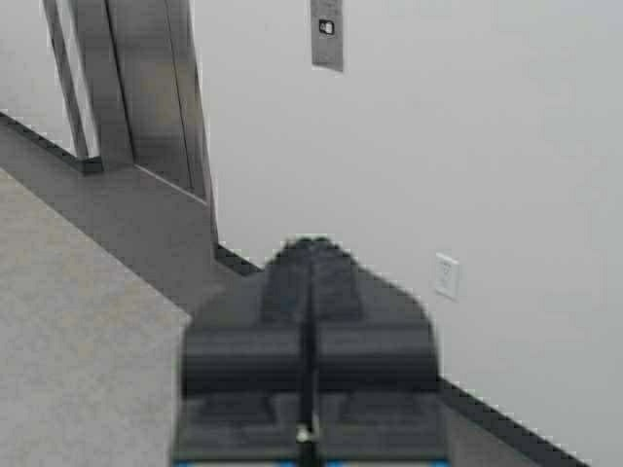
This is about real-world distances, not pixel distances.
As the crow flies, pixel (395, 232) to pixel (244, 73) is 0.68 metres.
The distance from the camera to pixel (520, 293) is 1.37 metres.
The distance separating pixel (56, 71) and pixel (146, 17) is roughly 0.60 metres.
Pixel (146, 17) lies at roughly 2.65 metres from the camera.
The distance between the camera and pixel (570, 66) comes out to 1.12 metres.
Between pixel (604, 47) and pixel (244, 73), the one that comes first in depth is pixel (604, 47).
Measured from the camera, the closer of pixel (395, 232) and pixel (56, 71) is pixel (395, 232).
